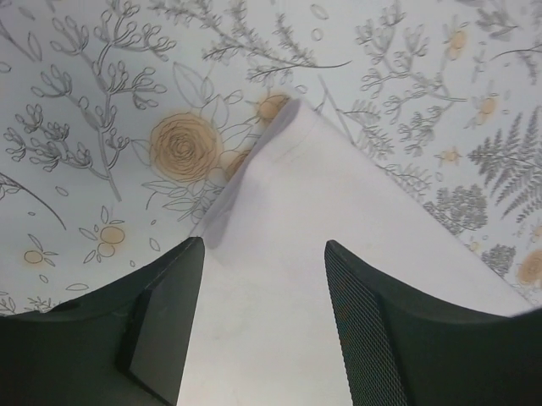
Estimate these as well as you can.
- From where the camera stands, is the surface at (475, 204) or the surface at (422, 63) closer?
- The surface at (422, 63)
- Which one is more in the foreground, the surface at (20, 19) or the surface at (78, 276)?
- The surface at (20, 19)
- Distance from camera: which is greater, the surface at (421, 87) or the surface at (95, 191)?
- The surface at (421, 87)
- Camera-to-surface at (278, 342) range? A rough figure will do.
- 257 mm
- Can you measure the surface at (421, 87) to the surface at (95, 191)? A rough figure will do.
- 211 mm
